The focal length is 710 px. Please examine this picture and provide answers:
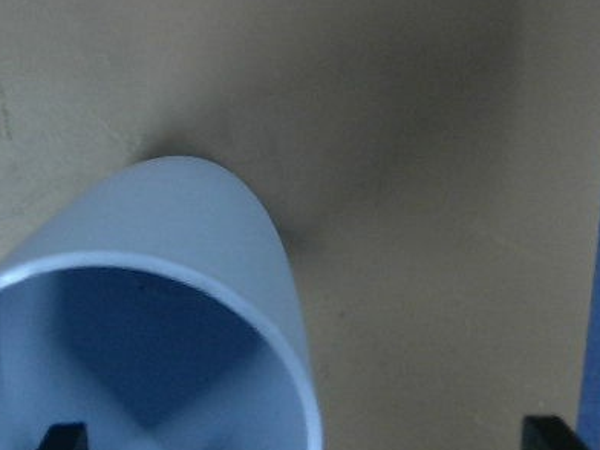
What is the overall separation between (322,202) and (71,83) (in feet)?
0.281

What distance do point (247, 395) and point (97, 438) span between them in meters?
0.040

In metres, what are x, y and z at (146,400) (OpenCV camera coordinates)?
(-0.043, 0.049, 0.199)

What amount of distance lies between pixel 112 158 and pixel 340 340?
9.7cm

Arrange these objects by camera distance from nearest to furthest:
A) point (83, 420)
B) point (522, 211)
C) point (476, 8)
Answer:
point (83, 420) → point (476, 8) → point (522, 211)

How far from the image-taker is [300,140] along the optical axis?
0.715 ft

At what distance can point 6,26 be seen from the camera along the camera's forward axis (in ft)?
0.665

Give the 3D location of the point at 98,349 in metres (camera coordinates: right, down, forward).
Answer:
(-0.058, 0.036, 0.204)

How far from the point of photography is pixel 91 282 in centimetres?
21.6

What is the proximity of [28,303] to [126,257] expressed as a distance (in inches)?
2.83

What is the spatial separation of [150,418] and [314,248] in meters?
0.074

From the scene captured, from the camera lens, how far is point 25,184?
22.1cm

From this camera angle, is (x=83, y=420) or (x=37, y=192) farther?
(x=37, y=192)

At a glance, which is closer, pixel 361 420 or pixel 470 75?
pixel 470 75

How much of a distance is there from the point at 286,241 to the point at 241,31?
0.223 ft

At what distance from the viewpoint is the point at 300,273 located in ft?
0.770

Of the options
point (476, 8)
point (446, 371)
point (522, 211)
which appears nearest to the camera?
point (476, 8)

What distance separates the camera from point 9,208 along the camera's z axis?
224 millimetres

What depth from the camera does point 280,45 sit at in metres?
0.207

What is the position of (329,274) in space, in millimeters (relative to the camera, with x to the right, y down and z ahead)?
(10, 16, 235)

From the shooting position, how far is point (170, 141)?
0.711ft

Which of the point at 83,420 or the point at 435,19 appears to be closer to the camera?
the point at 83,420

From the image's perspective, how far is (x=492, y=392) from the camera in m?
0.253
